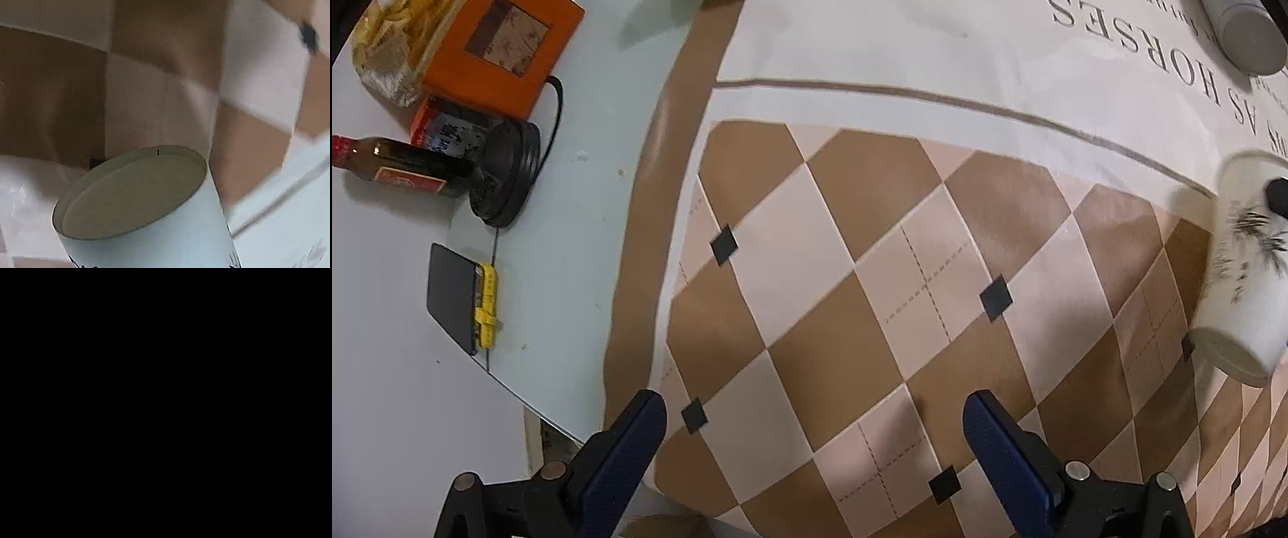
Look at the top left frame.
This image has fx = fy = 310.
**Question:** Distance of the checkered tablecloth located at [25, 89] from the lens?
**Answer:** 107 millimetres.

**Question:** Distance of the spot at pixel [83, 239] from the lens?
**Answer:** 74 millimetres.

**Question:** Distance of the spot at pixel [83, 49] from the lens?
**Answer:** 111 millimetres.

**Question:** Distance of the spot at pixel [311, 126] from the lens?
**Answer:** 156 millimetres.

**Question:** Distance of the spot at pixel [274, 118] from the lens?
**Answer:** 147 millimetres.

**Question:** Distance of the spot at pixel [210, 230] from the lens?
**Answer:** 82 millimetres.

